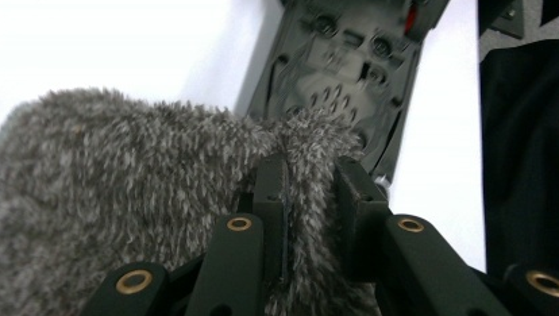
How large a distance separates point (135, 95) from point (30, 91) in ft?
0.148

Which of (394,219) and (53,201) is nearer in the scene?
(394,219)

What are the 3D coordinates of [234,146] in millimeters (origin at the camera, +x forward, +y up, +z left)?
(93, 4, 14)

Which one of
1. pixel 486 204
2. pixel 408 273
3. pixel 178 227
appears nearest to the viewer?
pixel 408 273

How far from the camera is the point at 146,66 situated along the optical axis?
0.148m

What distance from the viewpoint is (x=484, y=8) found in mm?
393

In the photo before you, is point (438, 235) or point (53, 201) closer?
point (438, 235)

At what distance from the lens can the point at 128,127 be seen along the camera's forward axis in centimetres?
9.7

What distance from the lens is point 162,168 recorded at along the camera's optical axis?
93 mm

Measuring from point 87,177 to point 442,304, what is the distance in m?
0.100

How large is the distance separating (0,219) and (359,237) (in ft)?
0.350

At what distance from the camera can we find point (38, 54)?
0.457 ft

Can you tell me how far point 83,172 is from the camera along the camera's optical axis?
9.2 centimetres

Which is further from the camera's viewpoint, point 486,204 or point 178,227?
point 486,204

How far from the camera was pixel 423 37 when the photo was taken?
0.140 metres

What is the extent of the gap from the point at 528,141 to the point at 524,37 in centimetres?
128.1

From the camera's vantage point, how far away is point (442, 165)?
0.164 meters

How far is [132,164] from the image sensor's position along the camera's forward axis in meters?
0.093

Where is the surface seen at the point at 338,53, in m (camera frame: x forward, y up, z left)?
(0.115, 0.041, -0.023)

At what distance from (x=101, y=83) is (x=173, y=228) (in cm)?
9.5

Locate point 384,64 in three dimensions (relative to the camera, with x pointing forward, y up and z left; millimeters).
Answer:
(123, 40, -44)

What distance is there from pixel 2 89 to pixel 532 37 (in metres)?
1.604

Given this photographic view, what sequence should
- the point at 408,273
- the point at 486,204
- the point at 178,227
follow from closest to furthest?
the point at 408,273
the point at 178,227
the point at 486,204
